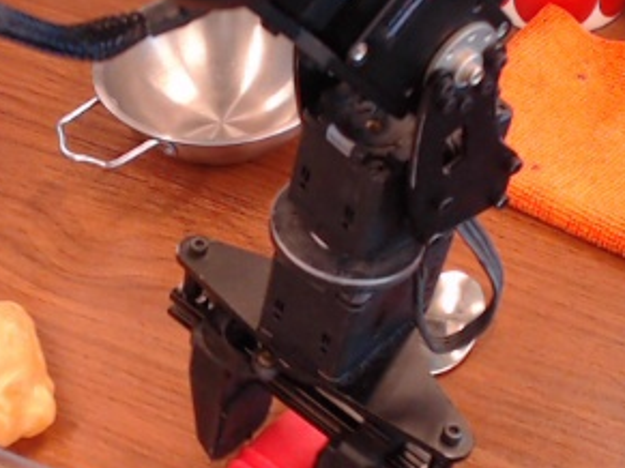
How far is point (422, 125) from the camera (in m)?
0.278
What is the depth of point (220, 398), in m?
0.382
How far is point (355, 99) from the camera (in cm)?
31.0
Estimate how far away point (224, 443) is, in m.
0.404
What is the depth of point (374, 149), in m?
0.298
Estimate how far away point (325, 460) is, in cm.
36.2
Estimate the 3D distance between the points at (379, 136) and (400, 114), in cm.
2.5
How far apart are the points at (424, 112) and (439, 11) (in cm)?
2.6
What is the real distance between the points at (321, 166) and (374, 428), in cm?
8.3
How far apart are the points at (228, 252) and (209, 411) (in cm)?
4.9
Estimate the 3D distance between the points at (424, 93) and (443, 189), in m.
0.033
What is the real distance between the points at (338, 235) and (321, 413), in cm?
7.2
